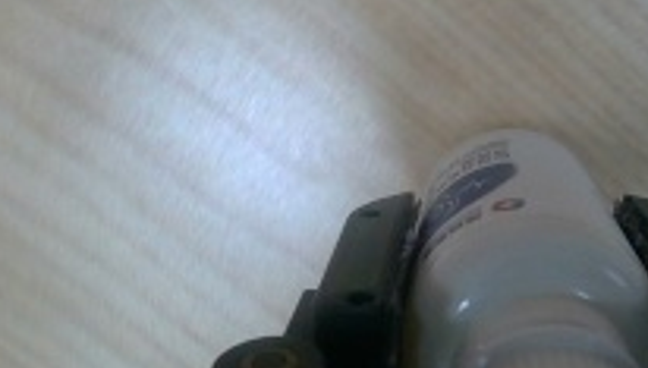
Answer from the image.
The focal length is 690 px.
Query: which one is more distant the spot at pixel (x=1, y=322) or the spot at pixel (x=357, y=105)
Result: the spot at pixel (x=1, y=322)
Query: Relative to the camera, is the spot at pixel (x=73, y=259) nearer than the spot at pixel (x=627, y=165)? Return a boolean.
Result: false
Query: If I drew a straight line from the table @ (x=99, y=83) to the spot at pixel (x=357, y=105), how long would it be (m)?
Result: 0.045 m
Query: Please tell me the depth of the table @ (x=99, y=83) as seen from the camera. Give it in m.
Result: 0.129 m
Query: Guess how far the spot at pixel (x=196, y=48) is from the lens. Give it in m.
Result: 0.125 m
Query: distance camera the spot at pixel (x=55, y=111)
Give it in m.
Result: 0.132 m
